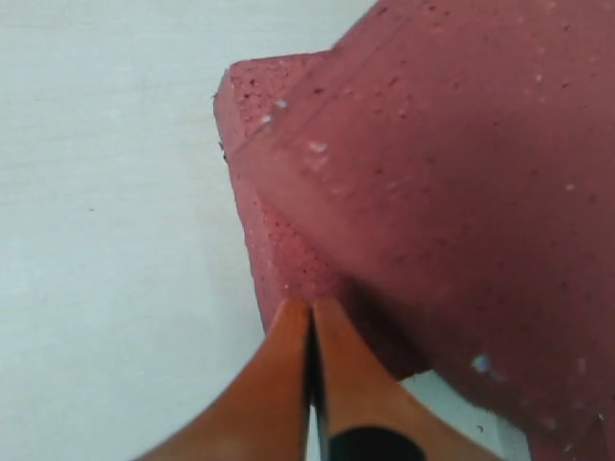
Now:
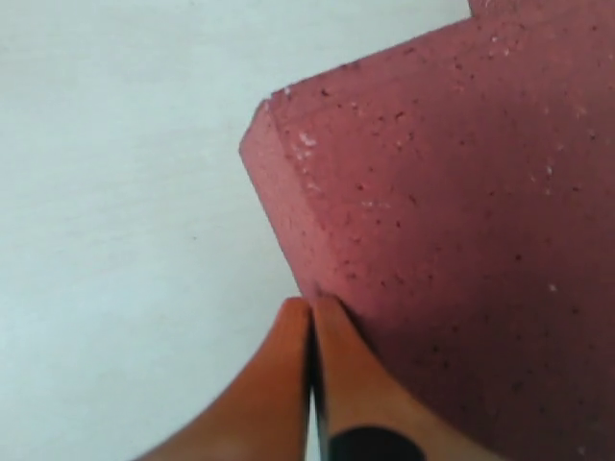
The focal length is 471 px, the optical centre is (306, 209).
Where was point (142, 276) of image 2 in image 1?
[24, 250]
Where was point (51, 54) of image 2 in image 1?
out of view
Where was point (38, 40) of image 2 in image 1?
out of view
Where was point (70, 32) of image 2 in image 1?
out of view
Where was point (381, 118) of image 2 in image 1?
moved
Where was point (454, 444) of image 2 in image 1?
on the gripper
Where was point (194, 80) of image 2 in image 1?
[103, 27]
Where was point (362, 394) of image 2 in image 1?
on the gripper
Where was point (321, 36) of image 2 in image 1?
out of view
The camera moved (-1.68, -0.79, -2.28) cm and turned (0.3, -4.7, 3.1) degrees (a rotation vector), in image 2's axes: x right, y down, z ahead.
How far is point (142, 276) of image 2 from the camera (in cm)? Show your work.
Same point in image 1: (24, 250)
Lens distortion: small
Without the rotation = (24, 250) rotated by (-0.3, 4.7, -3.1) degrees = (77, 264)
Shift in x = 77 - 142 = -65 px
Pixels from centre = 77 - 306 = -229 px
Depth = (focal length × move right - pixels from centre × move ahead) / shift = (471 × (-1.68) - (-229) × (-2.28)) / (-65) = (-791.28 - 522.12) / (-65) = -1313.4 / (-65) = 20.2 cm
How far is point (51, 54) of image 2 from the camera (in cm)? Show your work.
Same point in image 1: out of view, so can't triangulate
Depth by eye ≈ 20.7 cm
